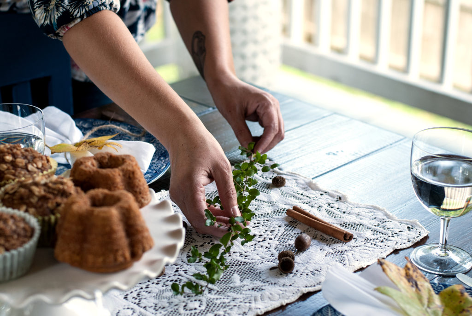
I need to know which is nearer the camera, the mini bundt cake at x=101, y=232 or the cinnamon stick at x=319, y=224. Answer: the mini bundt cake
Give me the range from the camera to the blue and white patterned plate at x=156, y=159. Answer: 112 cm
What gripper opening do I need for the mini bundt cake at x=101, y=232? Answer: 8 cm
